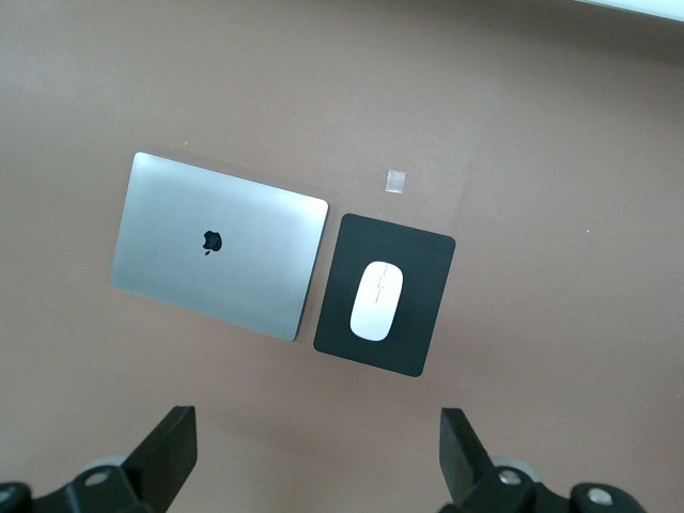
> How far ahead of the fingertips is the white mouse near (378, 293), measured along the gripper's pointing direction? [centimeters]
About 42.4 cm.
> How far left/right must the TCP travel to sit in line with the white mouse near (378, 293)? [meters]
Right by 0.057 m.
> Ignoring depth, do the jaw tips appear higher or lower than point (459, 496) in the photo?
Higher.
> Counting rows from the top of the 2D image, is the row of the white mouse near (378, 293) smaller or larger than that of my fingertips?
Smaller.
